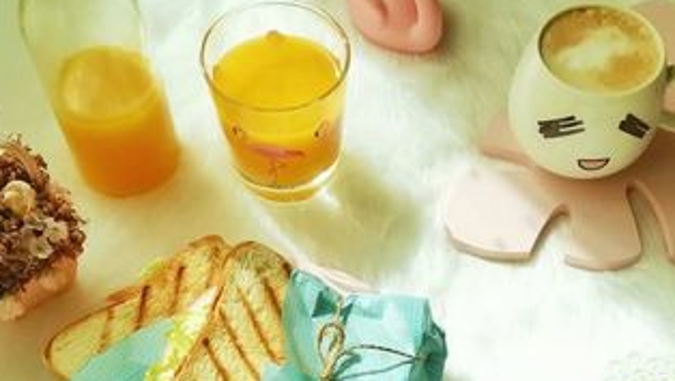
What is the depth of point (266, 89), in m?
0.863
